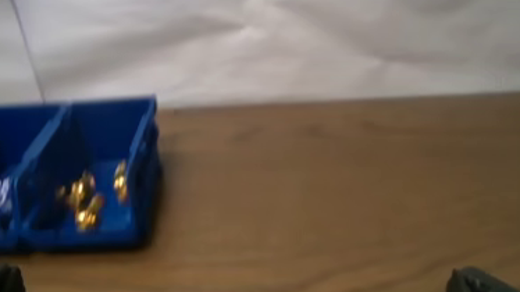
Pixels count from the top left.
depth from camera for the blue three-compartment tray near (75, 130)
=> 495 millimetres
How far to the left or right of where the gripper is pointing is the blue three-compartment tray?
=> 183 millimetres left
